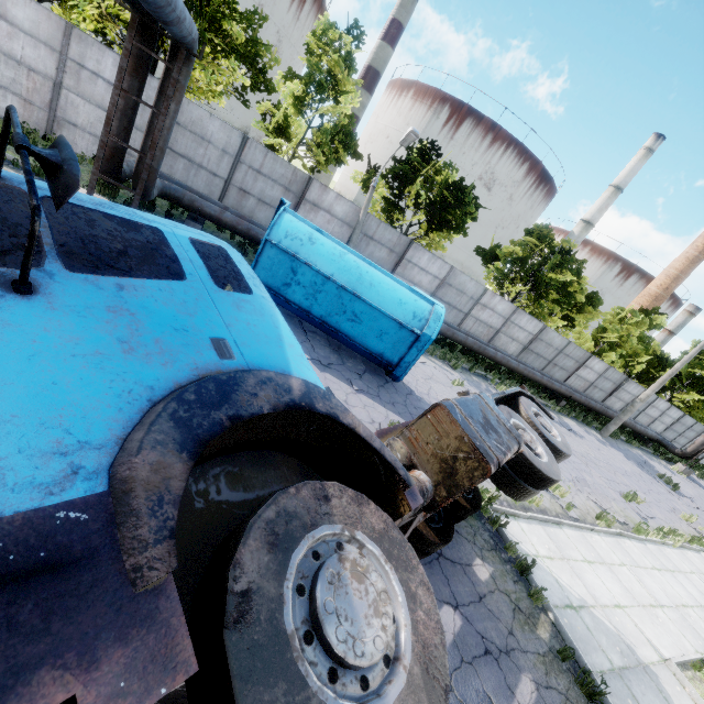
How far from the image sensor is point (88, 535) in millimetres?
1147

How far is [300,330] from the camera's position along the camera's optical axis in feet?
35.5

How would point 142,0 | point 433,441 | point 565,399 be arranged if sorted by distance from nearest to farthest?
point 433,441 → point 142,0 → point 565,399

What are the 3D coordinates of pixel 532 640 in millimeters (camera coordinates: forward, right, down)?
(5785, 2974, 4746)

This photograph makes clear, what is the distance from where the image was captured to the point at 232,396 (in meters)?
1.87

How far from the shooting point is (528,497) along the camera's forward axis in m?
4.94

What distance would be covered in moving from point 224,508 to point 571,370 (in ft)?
96.8

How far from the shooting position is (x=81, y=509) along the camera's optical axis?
1182mm

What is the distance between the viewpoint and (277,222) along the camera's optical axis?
9.91 m

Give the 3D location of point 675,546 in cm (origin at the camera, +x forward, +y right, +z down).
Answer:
(1291, 1188, 712)

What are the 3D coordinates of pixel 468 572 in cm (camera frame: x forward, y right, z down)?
(626, 206, 392)

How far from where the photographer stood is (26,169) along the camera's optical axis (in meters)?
1.54

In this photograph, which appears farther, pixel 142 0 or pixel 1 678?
pixel 142 0

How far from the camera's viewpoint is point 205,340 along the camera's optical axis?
2109 millimetres

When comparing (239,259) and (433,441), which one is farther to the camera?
(433,441)

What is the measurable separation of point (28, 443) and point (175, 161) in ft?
51.5

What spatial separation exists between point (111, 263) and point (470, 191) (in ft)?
73.7

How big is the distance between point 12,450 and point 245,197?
15696mm

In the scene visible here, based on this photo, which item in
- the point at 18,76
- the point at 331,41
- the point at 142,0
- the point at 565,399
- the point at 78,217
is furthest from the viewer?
the point at 565,399

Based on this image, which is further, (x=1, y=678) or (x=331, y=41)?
(x=331, y=41)

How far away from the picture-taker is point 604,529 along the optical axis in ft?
34.8

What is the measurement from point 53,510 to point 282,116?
21544 millimetres

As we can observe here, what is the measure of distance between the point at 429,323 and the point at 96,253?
27.5ft
